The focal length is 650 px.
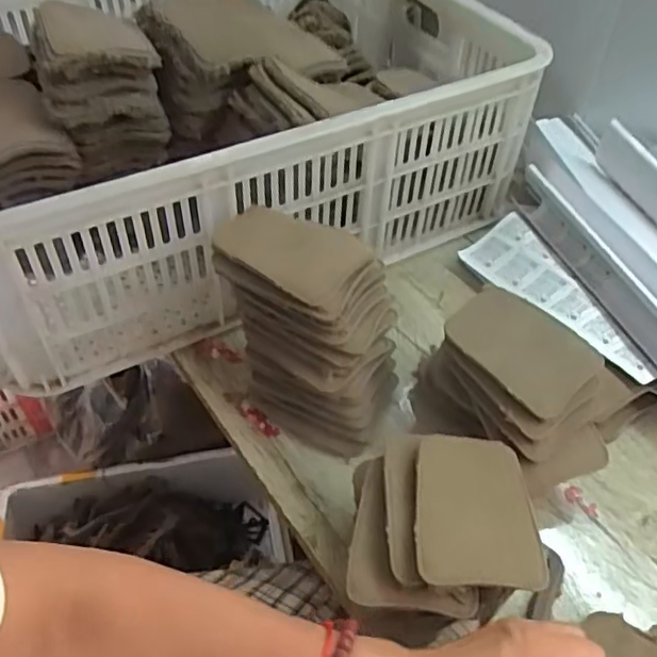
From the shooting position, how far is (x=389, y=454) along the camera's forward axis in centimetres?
47.7

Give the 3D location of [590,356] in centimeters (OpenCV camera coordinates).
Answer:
(21.5, 2.3, 52.9)

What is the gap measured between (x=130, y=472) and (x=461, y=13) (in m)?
0.780

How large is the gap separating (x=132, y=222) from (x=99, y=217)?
1.12 inches

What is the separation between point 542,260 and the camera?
707 millimetres

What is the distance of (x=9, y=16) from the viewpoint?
0.791 m

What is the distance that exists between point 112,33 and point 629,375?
0.614 metres

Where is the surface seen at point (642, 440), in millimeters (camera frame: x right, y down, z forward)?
(290, 103, 589)

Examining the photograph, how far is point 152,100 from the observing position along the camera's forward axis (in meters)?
0.671

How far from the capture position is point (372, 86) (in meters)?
0.818

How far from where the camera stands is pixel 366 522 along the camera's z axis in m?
0.447

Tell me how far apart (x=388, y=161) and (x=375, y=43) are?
42.9 centimetres

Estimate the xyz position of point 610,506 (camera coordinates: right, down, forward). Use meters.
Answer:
(0.242, 0.153, 0.544)

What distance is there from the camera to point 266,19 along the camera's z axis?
821mm

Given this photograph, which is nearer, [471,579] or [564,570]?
[471,579]

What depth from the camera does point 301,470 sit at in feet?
1.848

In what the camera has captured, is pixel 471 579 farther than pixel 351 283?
No

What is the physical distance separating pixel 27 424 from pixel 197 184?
2.842 ft

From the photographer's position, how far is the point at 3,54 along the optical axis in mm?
742

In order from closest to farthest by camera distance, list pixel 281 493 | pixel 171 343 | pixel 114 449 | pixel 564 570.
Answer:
pixel 564 570 → pixel 281 493 → pixel 171 343 → pixel 114 449

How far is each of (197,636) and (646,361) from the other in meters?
0.482

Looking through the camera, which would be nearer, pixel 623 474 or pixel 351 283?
pixel 351 283

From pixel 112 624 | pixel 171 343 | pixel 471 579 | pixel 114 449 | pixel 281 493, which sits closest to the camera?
pixel 112 624
